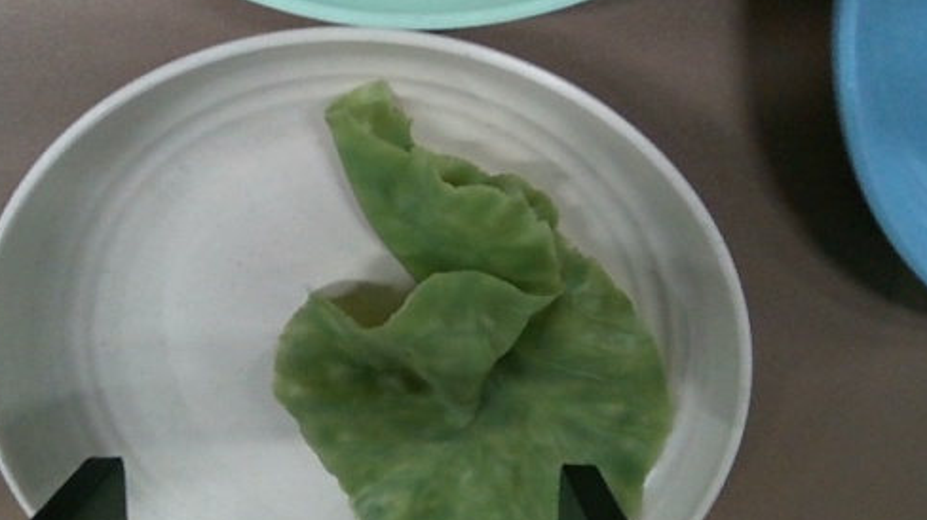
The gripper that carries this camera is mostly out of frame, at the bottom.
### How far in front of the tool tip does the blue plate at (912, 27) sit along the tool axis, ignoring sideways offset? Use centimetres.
around 1.4 cm

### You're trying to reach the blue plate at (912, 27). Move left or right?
right

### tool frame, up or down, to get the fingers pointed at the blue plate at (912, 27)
up

